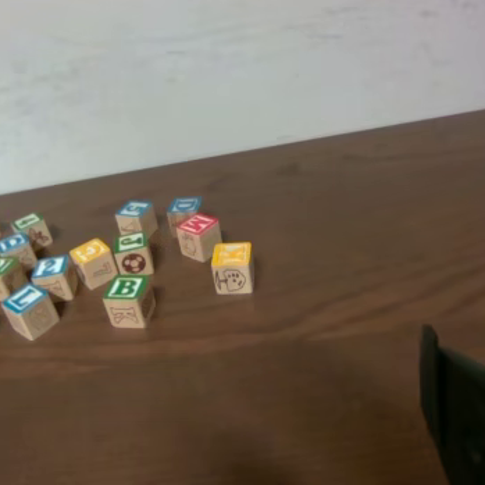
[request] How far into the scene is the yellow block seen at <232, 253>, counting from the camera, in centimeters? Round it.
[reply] I'd say 37 cm.
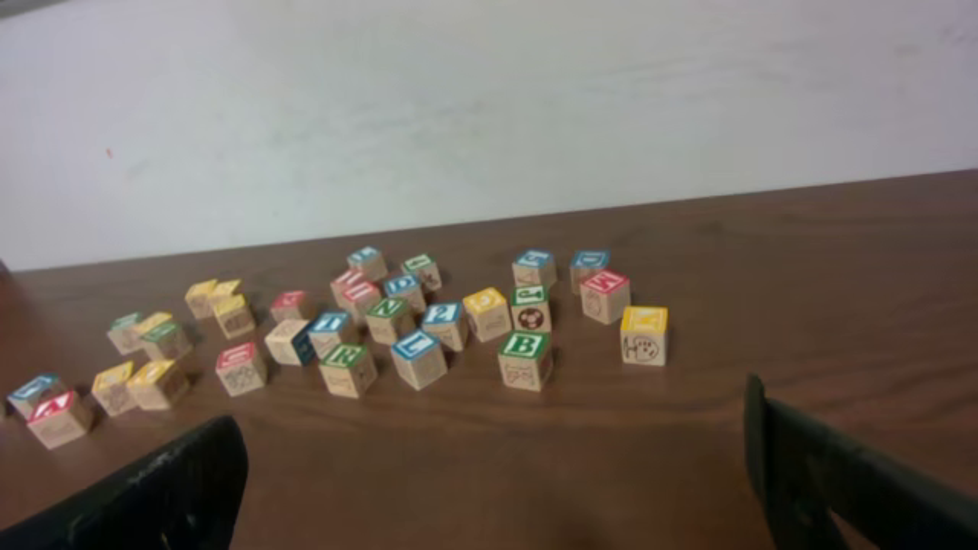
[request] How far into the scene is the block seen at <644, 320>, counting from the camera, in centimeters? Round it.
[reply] I'd say 36 cm.
